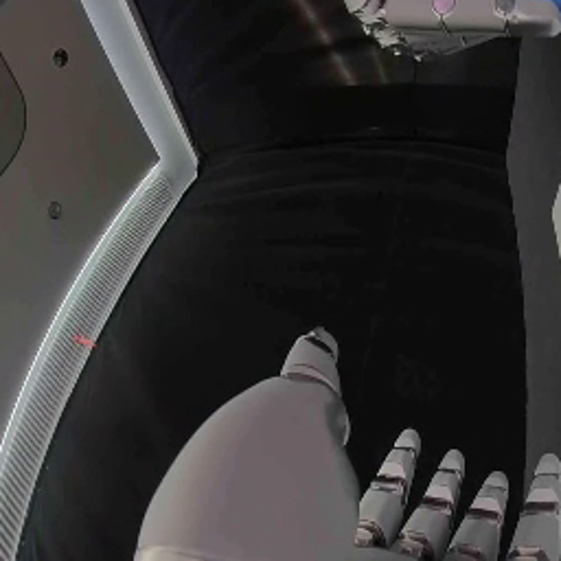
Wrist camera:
**Question:** Let me know the depth of point (x=463, y=145). [cm] Leave out the unit.
**Answer:** 91.3

**Question:** How far would I have to move to get from point (x=275, y=71) to point (x=134, y=209) in a straight line, in cm? Leave out the unit.
**Answer:** 72.1

**Question:** Determine whether point (x=134, y=209) is positioned farther from the camera than point (x=404, y=60). Return a boolean.
**Answer:** true

